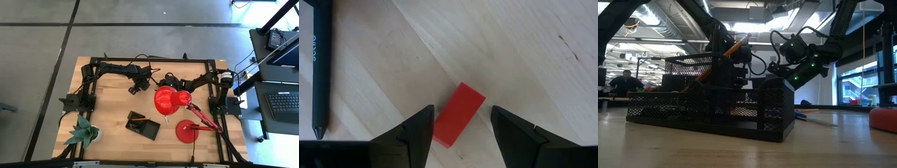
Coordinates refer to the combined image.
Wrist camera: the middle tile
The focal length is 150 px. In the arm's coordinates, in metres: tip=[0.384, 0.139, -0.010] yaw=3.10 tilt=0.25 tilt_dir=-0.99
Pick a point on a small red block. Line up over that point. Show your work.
Small red block: at (458, 114)
Going straight down, the gripper lands at: (463, 112)
Gap right in the picture ≈ -0.004 m
Gap up in the picture ≈ 0.000 m
Picture right, in the arm's axes = (cos(yaw), sin(yaw)) = (cos(3.10), sin(3.10)) = (-0.999, 0.042)
Picture up, in the arm's axes = (-sin(yaw), cos(yaw)) = (-0.042, -0.999)
Move = gap right × picture right + gap up × picture up = -0.004 × (-0.999, 0.042) + 0.000 × (-0.042, -0.999) = (0.004, 0.000) m
Goal = tip + move = (0.384, 0.139) + (0.004, 0.000) = (0.388, 0.139) m
Length of the move = √(0.004² + 0.000²) = 0.004 m
Lined up before the move (within 0.02 m)? 0.004 < 0.02, so yes
